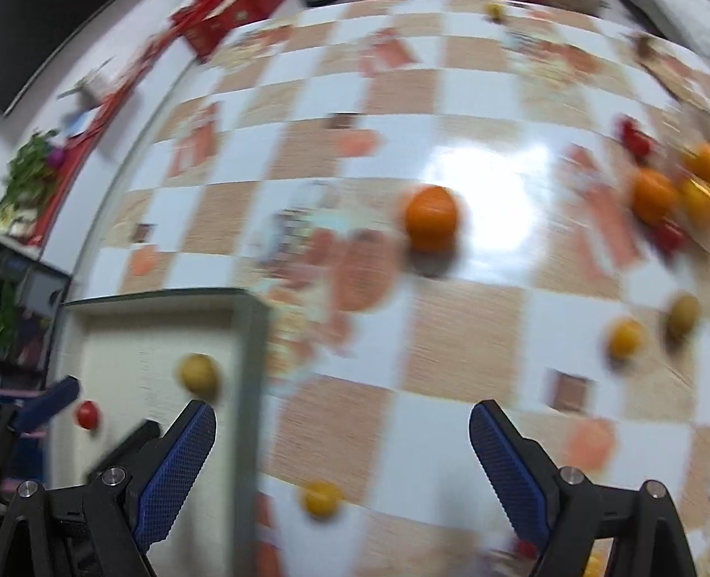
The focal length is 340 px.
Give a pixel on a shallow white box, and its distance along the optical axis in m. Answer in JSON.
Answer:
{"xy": [249, 354], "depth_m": 0.176}

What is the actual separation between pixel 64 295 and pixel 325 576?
5.175 ft

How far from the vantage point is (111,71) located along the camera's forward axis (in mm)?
1173

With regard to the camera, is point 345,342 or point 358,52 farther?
point 358,52

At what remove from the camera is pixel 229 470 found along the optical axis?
14.7 cm

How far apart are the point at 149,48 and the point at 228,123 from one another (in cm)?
180.7

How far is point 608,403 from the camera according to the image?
5.44 inches

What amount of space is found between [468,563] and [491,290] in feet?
0.493

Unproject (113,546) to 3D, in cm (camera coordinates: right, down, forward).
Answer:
(-4.8, 5.0, 4.0)

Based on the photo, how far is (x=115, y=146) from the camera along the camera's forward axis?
1.219m

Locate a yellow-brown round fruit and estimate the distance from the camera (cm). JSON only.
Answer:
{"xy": [198, 372], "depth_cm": 18.0}

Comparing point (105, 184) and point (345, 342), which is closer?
point (345, 342)

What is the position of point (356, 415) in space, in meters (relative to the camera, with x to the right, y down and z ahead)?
(0.001, 0.067, 0.174)

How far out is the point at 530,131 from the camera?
0.207 m

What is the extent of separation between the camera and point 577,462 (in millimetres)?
133

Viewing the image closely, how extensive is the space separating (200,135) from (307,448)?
0.308 meters

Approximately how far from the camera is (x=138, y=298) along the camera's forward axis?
20.5cm

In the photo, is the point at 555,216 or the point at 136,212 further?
the point at 136,212

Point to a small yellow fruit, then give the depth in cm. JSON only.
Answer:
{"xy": [320, 499], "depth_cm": 14.6}

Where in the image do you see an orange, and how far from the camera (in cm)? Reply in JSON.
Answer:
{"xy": [431, 218], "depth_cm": 17.0}

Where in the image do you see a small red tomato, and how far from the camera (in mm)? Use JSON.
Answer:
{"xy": [88, 415], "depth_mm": 201}

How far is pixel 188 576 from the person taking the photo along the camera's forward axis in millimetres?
151
